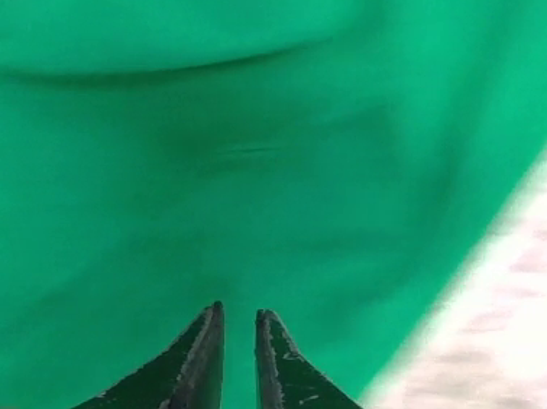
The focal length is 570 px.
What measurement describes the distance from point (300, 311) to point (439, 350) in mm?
86

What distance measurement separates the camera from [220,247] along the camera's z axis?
192 millimetres

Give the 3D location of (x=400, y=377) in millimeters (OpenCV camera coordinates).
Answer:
(58, 79, 254)

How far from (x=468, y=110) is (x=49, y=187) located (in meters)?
0.15

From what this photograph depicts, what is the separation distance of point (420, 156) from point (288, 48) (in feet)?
0.23

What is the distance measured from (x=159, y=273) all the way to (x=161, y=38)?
73mm

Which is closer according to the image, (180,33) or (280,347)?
(280,347)

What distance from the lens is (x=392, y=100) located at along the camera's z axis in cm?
20.3

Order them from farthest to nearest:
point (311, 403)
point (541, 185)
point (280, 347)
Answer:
point (541, 185)
point (280, 347)
point (311, 403)

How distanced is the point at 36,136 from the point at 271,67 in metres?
0.07

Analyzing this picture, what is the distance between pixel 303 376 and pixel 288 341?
0.02m

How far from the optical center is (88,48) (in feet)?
0.51

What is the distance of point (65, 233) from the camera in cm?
16.7

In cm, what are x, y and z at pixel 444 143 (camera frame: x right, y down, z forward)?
(6.5, -2.3, 22.0)

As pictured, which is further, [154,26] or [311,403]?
[154,26]

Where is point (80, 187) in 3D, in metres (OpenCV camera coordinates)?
(-0.056, -0.005, 0.165)

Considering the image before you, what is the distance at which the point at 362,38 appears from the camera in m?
0.19

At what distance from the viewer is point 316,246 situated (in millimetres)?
209

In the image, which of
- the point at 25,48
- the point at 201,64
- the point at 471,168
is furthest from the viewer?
the point at 471,168

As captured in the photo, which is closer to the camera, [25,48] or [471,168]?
[25,48]

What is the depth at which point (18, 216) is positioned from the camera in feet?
0.52

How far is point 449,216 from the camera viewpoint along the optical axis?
0.766ft

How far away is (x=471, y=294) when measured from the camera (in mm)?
258
